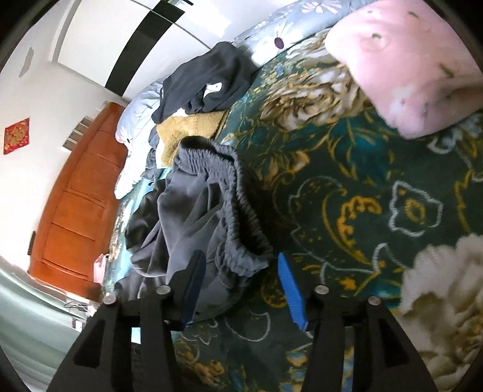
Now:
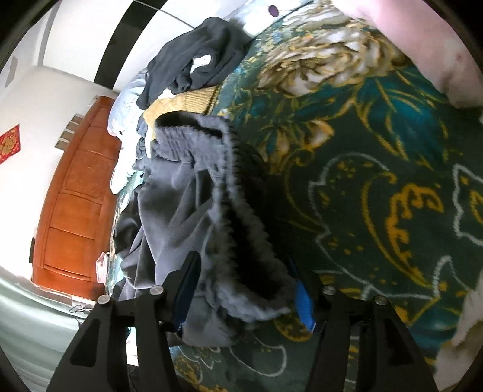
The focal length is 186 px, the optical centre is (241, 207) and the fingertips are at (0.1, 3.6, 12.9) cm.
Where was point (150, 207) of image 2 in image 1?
[168, 208]
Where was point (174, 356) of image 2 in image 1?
[174, 340]
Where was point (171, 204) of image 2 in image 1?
[185, 207]
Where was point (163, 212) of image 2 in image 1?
[180, 212]
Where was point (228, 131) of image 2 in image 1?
[237, 157]
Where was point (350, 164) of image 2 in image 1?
[318, 184]
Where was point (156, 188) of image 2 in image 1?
[174, 194]
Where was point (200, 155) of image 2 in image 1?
[213, 172]
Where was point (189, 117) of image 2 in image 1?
[207, 143]
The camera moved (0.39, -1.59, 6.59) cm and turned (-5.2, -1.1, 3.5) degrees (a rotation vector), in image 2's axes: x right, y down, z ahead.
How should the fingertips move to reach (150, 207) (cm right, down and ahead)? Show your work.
In image 1: (168, 208)
Lens distortion: too large to triangulate
Estimated depth ≈ 19.7 cm
Right of the camera ≈ -10.5 cm
Down from the camera ≈ 0.0 cm
From the fingertips = (right, down, depth) - fingertips = (-10.5, 0.0, 19.7) - (0.1, 3.6, 12.9) = (-10.6, -3.6, 6.8) cm
Between the fingers? no
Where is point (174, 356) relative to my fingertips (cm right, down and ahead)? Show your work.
In image 1: (174, 340)
Lens distortion: too large to triangulate
Estimated depth ≈ 21.0 cm
Right of the camera ≈ -10.7 cm
Down from the camera ≈ 23.8 cm
From the fingertips = (right, down, depth) - fingertips = (-10.7, 23.8, 21.0) - (0.1, 3.6, 12.9) = (-10.8, 20.2, 8.1) cm
Between the fingers? no
